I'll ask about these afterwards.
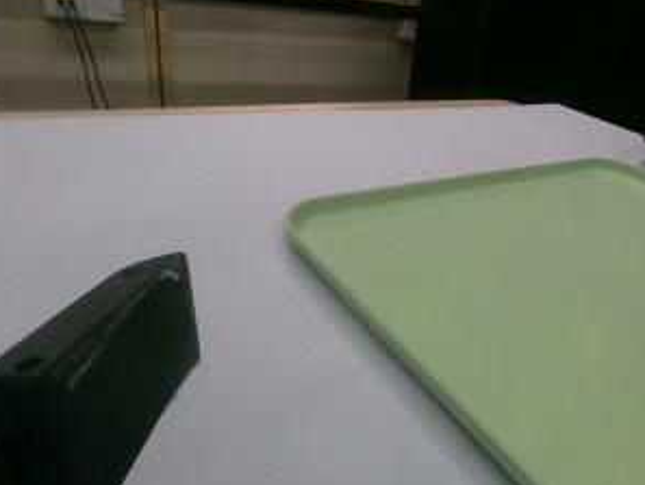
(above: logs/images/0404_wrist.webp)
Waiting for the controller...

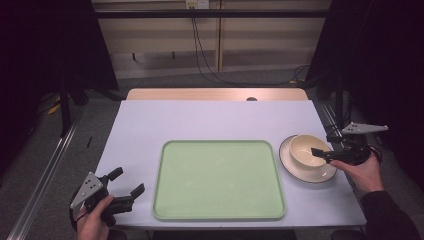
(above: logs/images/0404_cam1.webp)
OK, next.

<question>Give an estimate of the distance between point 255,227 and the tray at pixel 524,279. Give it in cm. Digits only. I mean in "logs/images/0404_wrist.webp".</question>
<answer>16.2</answer>
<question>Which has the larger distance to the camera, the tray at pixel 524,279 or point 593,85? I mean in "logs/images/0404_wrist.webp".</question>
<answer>point 593,85</answer>
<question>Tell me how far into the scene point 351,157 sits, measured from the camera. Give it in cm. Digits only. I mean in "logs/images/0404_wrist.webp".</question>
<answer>41.0</answer>
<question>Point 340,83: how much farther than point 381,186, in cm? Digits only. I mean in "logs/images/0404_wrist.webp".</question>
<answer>143.9</answer>
